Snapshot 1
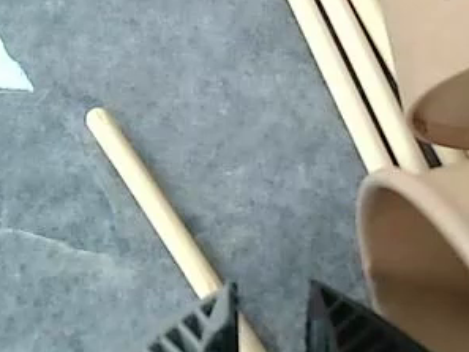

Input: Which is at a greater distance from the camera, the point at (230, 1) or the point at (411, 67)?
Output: point at (230, 1)
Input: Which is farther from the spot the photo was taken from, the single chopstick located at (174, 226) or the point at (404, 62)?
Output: single chopstick located at (174, 226)
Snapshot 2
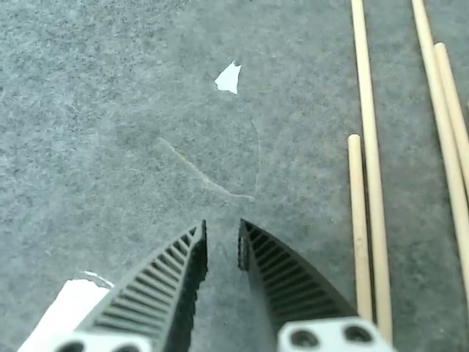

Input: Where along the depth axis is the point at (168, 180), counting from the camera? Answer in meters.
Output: 0.16
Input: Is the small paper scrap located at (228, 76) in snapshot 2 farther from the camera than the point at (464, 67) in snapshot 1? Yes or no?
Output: Yes
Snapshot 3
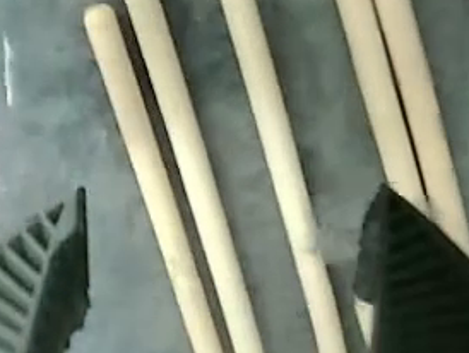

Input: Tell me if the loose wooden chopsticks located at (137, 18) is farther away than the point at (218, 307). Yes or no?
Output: No
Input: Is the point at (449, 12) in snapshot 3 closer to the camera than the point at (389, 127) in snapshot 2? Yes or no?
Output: Yes
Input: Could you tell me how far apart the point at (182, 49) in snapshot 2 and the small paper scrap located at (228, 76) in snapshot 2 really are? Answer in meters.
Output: 0.03
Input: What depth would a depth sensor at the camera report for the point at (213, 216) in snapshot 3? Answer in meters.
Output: 0.15
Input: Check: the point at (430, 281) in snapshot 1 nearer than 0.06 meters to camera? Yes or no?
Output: No
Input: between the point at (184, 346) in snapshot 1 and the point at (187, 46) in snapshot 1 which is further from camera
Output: point at (187, 46) in snapshot 1
